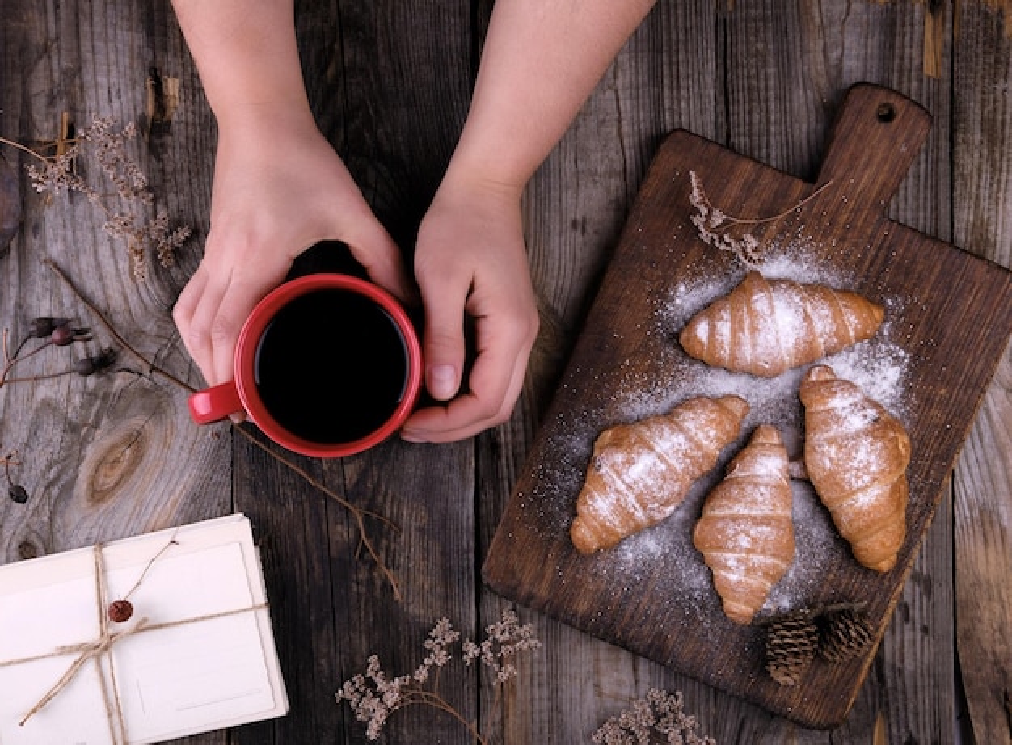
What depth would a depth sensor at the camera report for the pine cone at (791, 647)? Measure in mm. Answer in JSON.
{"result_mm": 740}
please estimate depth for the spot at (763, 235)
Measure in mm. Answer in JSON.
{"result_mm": 761}
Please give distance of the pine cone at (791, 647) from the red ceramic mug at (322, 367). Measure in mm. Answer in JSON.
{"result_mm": 301}
